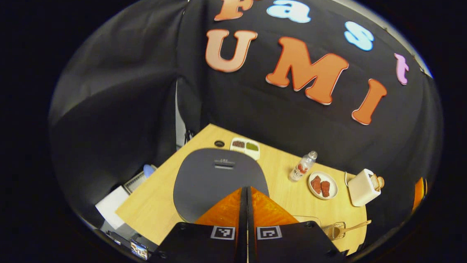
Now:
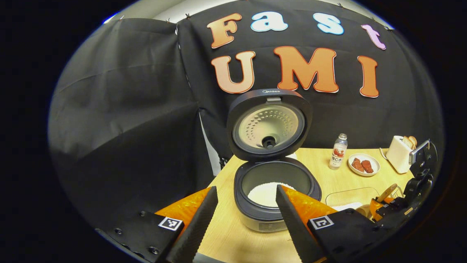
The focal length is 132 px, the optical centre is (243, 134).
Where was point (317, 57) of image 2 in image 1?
[325, 62]
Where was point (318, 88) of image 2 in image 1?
[310, 94]
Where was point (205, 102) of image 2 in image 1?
[187, 71]
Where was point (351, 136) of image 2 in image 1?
[322, 151]
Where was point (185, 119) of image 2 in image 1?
[161, 83]
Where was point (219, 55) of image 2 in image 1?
[218, 28]
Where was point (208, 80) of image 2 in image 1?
[197, 50]
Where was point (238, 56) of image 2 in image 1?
[237, 33]
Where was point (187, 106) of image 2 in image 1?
[166, 72]
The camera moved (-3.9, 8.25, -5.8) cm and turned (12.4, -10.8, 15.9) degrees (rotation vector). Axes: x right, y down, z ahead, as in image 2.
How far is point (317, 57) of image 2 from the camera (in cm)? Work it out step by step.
Match in image 1: (325, 62)
Lens distortion: too large to triangulate
Depth by eye ≈ 51.4 cm
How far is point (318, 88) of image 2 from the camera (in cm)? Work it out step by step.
Match in image 1: (310, 94)
Lens distortion: too large to triangulate
Depth by eye ≈ 59.7 cm
